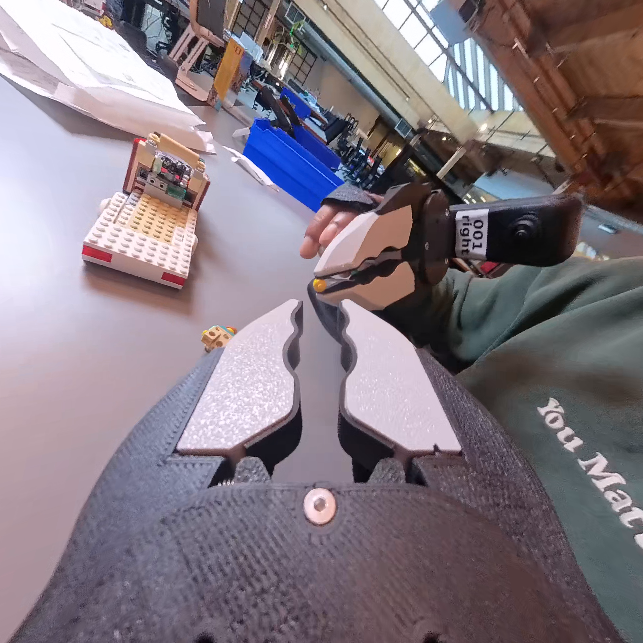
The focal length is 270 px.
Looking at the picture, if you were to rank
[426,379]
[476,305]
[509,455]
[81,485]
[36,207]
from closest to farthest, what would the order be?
[509,455], [426,379], [81,485], [36,207], [476,305]

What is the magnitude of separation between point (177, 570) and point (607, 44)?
226.09 inches

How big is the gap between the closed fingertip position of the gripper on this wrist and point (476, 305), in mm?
302

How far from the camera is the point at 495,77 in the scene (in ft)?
15.906

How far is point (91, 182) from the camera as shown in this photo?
9.92 inches

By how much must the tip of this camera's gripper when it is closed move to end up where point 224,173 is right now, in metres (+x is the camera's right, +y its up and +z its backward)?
(-0.168, 0.247, -0.323)

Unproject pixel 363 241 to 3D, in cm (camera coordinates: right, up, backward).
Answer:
(2.5, 4.8, -16.2)

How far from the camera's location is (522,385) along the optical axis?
24.8 centimetres

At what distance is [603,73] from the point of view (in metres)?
3.563

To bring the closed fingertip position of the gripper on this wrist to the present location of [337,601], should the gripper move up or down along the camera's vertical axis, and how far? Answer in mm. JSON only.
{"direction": "down", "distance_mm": 50}

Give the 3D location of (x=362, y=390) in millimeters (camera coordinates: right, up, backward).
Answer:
(12, -20, -79)

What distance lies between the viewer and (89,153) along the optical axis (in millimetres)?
278

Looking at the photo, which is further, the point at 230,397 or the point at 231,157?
the point at 231,157

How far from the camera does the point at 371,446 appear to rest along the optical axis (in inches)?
2.68

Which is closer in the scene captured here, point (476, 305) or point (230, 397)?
point (230, 397)

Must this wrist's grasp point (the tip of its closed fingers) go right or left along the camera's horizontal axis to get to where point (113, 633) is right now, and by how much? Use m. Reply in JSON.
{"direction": "left", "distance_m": 0.028}

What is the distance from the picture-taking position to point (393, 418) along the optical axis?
0.232 ft

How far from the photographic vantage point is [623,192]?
4606 mm

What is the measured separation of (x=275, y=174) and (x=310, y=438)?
0.664 m

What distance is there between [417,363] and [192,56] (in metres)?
1.302

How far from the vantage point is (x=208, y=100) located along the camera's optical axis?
90.2 cm

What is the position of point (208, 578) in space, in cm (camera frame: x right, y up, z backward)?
(-1.7, -3.9, -4.1)

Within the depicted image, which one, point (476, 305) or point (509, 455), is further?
point (476, 305)

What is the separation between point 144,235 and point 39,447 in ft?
0.529

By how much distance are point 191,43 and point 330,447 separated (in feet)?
4.224

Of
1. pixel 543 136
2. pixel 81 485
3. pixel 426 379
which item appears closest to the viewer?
pixel 426 379

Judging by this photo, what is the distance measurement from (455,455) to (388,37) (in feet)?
23.998
